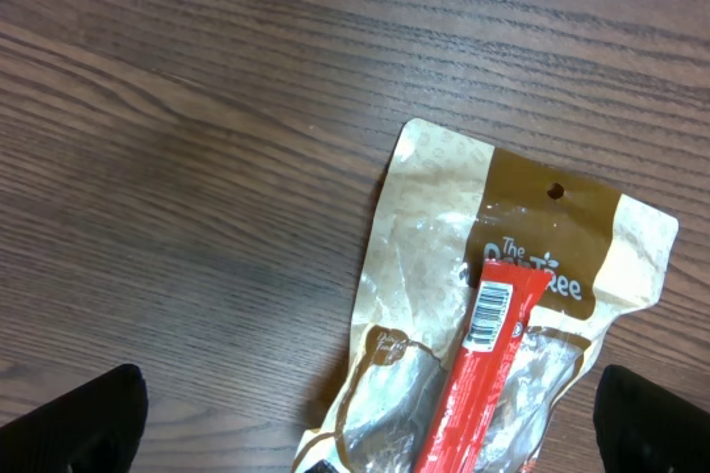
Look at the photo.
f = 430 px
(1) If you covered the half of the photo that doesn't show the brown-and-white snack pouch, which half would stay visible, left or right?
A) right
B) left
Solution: A
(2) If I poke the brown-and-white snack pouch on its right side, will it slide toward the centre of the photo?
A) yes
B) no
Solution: A
